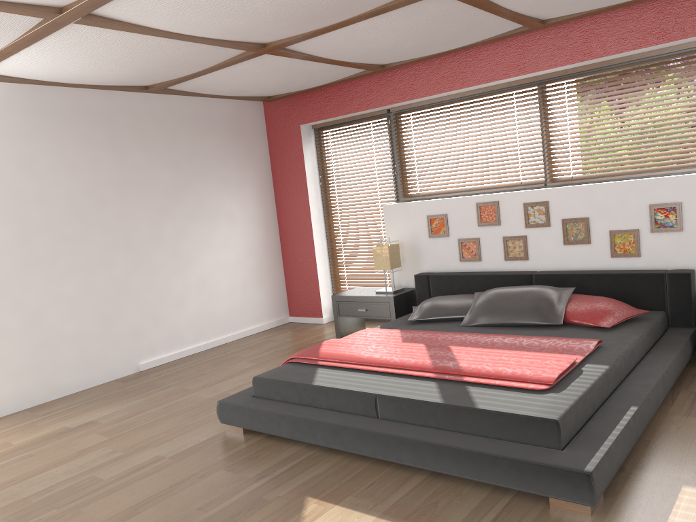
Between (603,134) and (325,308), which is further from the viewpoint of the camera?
(325,308)

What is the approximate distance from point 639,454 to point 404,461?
1.07m

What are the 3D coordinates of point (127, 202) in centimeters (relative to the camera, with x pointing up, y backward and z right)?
(51, -524, -192)

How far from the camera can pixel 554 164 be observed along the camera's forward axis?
4920 mm

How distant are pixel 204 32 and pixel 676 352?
335 centimetres

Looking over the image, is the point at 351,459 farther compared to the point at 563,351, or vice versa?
the point at 563,351

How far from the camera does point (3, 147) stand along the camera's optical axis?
14.6 ft

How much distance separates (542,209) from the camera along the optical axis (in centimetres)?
470

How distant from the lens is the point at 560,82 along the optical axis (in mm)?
4797

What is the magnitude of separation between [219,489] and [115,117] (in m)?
3.54

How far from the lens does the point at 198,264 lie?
5.81 meters

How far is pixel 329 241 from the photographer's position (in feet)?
21.3

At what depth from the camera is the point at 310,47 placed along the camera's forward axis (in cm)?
420

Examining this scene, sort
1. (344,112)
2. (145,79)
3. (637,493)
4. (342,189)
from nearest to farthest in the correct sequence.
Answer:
(637,493) < (145,79) < (344,112) < (342,189)

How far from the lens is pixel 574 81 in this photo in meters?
4.67

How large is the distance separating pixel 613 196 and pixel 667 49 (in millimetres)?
1081

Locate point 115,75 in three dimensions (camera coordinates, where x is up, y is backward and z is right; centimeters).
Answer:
(128, -416, -161)

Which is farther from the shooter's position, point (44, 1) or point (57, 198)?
point (57, 198)

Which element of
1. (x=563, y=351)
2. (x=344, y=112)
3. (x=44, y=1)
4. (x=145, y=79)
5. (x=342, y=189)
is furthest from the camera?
(x=342, y=189)

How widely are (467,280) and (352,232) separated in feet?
5.38

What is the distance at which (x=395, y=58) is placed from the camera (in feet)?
15.8

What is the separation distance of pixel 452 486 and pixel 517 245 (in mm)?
2653

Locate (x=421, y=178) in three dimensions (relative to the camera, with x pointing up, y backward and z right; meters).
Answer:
(0.77, -5.65, 0.69)
